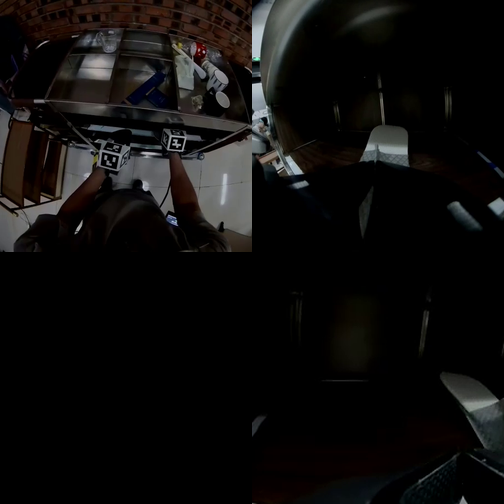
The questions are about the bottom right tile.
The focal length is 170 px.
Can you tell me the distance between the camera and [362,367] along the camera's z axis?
0.525 meters

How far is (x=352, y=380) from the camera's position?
21.03 inches

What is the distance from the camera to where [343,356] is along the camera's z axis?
0.514 m

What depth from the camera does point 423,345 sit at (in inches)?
19.96

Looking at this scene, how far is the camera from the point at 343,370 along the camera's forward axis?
0.525 meters
